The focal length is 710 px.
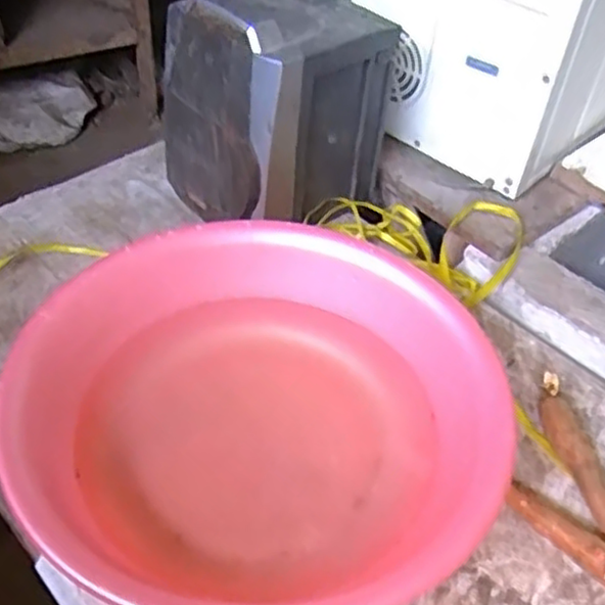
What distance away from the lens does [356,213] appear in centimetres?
91.4

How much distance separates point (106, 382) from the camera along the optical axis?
670mm

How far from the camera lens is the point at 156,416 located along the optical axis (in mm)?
677

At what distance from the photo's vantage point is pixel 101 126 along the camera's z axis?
2.232 meters

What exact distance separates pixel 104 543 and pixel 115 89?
199.1cm

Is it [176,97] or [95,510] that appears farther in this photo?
[176,97]

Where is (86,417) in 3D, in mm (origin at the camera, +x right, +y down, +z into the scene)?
(-200, 106, 639)

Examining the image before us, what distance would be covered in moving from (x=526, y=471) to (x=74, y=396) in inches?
17.17

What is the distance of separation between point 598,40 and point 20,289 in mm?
731

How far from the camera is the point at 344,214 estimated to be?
3.082 ft

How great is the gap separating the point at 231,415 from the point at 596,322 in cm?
43.0

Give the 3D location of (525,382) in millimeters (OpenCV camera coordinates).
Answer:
(236, 85, 756)

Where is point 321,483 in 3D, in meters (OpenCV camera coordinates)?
(0.017, 0.166, 0.638)

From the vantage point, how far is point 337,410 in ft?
2.257

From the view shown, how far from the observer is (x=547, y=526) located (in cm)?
62.3

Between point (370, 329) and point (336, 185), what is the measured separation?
0.826 ft

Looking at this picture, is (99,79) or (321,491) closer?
(321,491)

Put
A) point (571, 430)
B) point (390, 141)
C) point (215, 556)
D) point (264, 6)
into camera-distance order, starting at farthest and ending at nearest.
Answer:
point (390, 141), point (264, 6), point (571, 430), point (215, 556)

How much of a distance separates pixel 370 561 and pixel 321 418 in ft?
0.509

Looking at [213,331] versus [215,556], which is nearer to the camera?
[215,556]

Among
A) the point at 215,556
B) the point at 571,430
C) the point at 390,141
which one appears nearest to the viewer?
the point at 215,556

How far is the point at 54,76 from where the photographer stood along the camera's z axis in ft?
7.288

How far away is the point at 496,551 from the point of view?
62.1 cm
